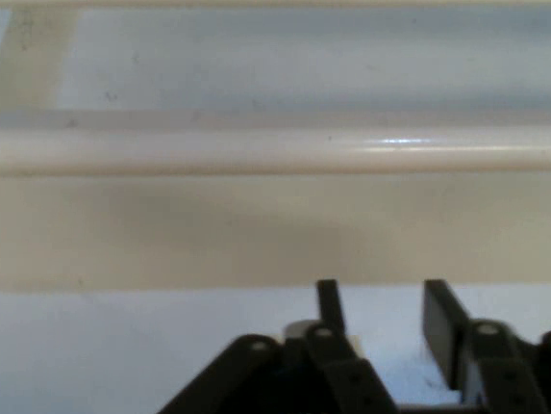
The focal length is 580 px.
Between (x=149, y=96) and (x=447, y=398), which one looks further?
(x=149, y=96)

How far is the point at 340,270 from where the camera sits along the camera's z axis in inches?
10.95

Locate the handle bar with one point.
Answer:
(288, 146)

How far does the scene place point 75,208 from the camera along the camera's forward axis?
0.29 metres

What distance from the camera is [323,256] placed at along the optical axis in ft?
0.92

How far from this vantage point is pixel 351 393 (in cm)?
10.5

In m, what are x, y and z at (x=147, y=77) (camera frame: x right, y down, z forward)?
(-0.069, -0.070, 0.316)

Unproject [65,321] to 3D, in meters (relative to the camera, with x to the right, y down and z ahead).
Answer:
(-0.096, 0.052, 0.269)

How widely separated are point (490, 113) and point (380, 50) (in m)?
0.16

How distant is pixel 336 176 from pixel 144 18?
0.466 ft

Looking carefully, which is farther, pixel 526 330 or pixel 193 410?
pixel 526 330

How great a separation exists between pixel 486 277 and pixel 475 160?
12.5cm

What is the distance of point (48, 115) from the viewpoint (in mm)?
173

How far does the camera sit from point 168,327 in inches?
10.54

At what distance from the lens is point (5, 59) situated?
319 millimetres

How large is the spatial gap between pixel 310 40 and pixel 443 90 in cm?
7.8

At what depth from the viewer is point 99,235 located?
0.28 metres

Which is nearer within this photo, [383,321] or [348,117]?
[348,117]
